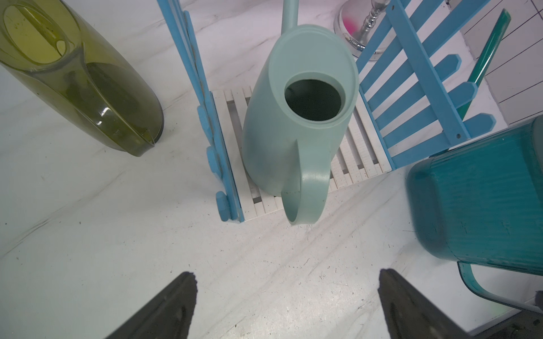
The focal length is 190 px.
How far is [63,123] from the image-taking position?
285 millimetres

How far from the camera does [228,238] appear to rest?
0.943ft

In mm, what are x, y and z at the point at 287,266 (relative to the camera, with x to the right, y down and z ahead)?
(17, 141, 293)

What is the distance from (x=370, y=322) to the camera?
295 mm

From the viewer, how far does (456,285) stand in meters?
0.333

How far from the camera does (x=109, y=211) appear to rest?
0.885 ft

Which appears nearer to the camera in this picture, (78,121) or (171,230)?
(78,121)

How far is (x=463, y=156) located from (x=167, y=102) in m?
0.453

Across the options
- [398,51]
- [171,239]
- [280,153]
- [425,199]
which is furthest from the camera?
[425,199]

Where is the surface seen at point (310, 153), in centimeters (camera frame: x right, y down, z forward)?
(2.8, -1.2, 15.6)

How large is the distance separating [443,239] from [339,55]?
1.033ft

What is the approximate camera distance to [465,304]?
32.8cm

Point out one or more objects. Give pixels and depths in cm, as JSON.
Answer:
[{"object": "olive-yellow container", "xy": [88, 88], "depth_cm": 17.7}, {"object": "mint green container", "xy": [294, 117], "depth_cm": 14.6}]

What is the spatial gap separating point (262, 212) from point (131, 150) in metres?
0.181

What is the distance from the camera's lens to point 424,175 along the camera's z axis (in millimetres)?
323

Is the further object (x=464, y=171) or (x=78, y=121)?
(x=464, y=171)

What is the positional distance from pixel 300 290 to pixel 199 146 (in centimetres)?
26.4

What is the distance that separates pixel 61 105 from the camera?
0.592 ft
